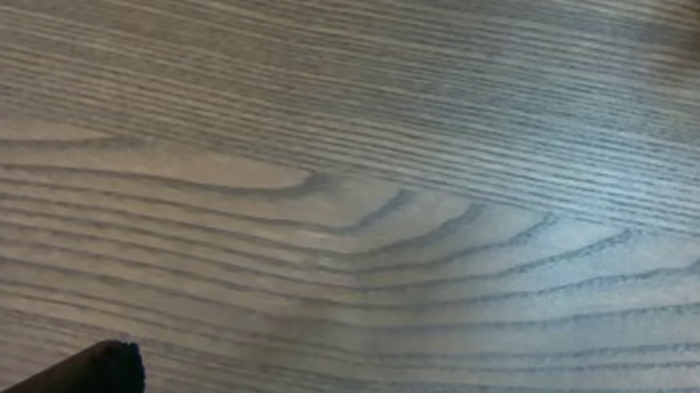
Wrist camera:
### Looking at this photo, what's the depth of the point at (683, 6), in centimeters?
25.8

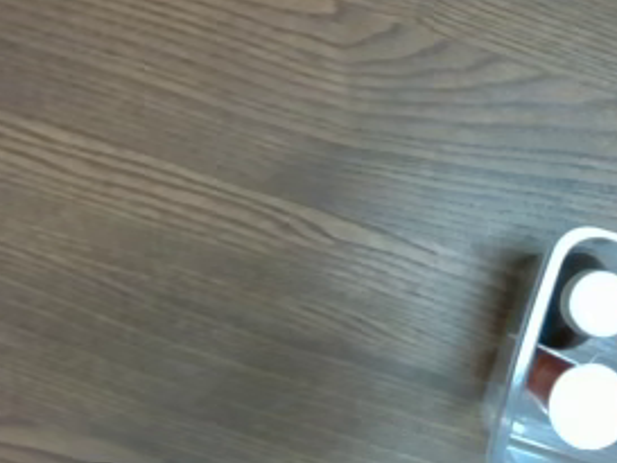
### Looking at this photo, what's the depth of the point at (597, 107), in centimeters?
42.5

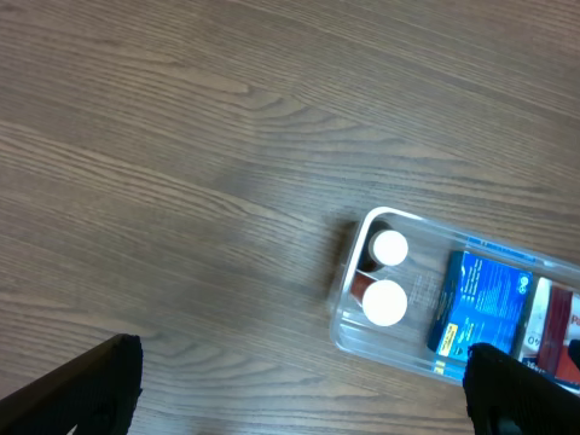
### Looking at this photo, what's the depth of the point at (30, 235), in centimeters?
41.2

